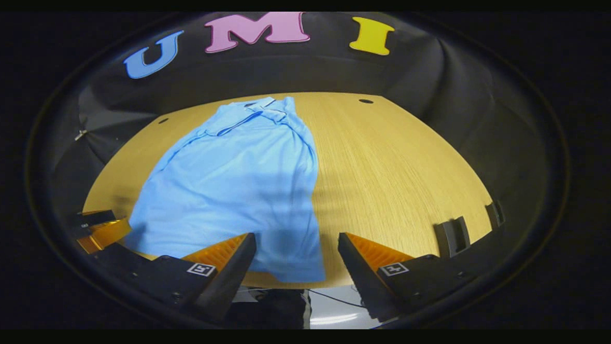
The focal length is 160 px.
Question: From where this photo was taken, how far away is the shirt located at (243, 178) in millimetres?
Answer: approx. 236 millimeters

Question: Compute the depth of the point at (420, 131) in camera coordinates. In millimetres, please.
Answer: approx. 377 millimeters

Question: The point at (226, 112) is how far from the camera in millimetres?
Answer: approx. 452 millimeters

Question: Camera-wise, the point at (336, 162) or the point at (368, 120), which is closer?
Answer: the point at (336, 162)

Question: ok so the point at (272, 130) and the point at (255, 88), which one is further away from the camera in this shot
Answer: the point at (255, 88)

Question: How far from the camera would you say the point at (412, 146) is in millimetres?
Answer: approx. 309 millimeters

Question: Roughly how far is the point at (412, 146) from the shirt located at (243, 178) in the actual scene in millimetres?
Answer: approx. 379 millimeters

